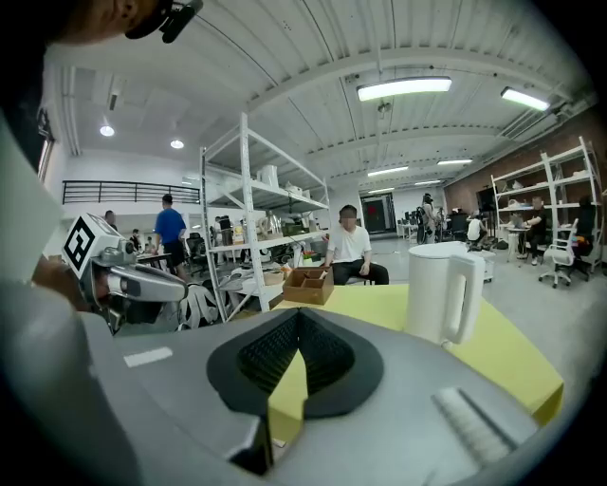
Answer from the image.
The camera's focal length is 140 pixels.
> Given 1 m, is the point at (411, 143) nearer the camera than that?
no
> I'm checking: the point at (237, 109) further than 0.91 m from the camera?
yes
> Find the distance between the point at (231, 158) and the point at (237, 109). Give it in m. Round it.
approx. 1.0 m
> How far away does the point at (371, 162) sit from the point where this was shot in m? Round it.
approx. 3.9 m
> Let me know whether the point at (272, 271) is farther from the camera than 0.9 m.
yes
